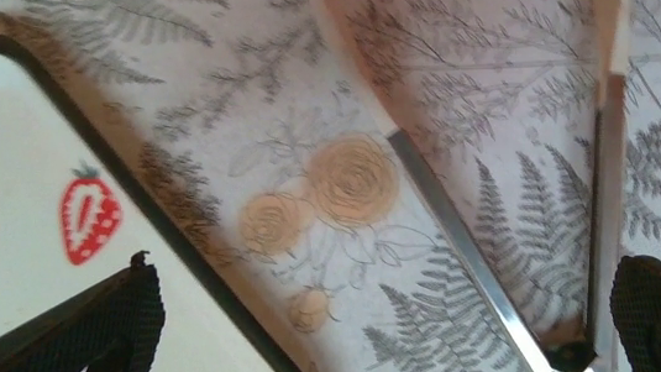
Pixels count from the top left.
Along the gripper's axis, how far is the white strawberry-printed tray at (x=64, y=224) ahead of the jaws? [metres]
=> 0.10 metres.
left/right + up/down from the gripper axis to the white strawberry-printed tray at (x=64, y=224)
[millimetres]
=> Left: 143 millimetres, down: 65 millimetres.
